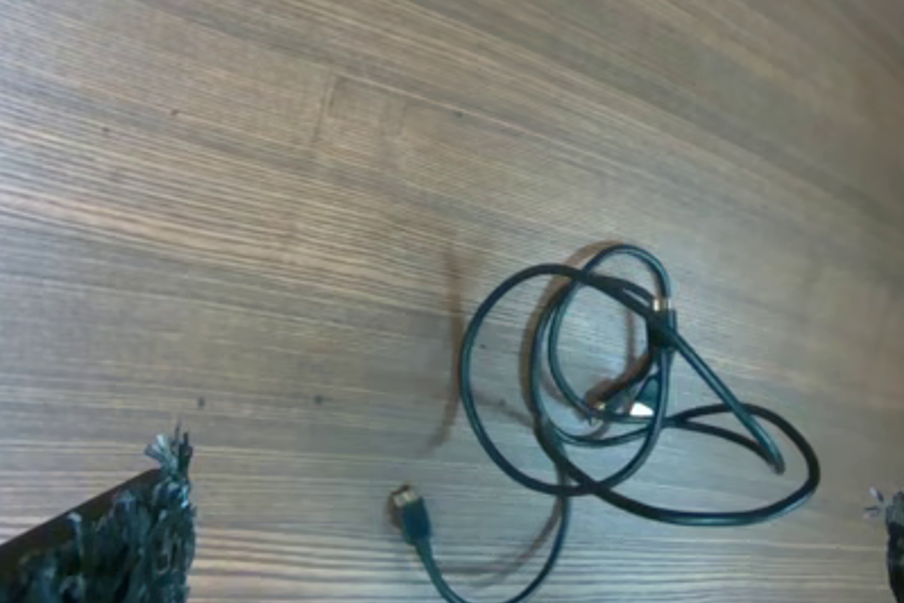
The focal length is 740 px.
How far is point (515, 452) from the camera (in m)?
0.427
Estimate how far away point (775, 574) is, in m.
0.563
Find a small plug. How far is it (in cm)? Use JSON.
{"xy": [411, 513], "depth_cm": 39.1}
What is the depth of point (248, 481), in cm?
34.7
